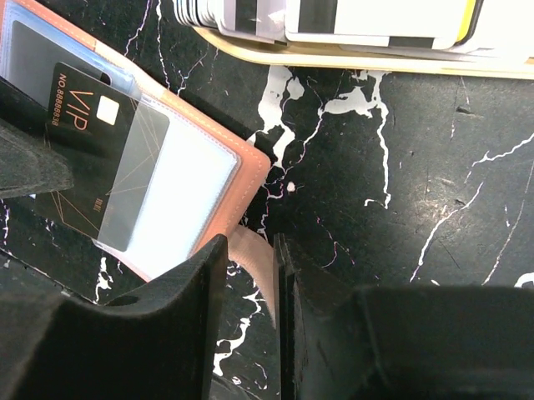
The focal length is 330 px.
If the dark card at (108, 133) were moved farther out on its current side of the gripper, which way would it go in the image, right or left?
Left.
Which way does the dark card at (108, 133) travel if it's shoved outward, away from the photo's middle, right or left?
Left.
